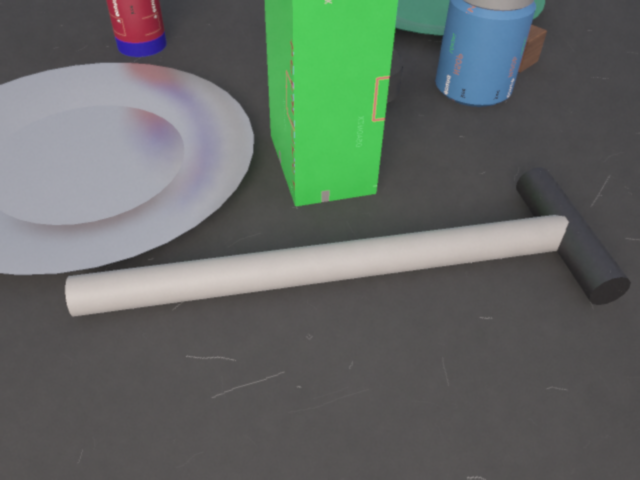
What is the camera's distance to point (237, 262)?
367 millimetres

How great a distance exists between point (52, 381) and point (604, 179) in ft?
1.387

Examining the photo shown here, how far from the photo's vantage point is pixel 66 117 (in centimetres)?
51.3

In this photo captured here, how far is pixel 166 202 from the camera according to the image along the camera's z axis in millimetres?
430

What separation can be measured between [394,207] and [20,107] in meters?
0.334

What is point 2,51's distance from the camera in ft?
1.969

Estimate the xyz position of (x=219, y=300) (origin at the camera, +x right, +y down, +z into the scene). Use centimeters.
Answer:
(-6.4, 3.9, 37.8)

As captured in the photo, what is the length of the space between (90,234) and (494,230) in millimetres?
272

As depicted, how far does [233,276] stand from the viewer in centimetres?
36.4

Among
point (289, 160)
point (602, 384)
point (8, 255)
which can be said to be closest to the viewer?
point (602, 384)

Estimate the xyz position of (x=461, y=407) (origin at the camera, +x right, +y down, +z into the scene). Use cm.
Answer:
(7.8, 9.3, 32.8)

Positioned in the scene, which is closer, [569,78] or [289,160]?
[289,160]

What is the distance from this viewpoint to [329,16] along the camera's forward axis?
0.345 m

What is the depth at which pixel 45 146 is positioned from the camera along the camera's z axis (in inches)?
19.01

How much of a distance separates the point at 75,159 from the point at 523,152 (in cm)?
36.6

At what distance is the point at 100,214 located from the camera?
427 millimetres

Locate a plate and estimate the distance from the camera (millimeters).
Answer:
(111, 162), 470 millimeters

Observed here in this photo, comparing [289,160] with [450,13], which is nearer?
[289,160]
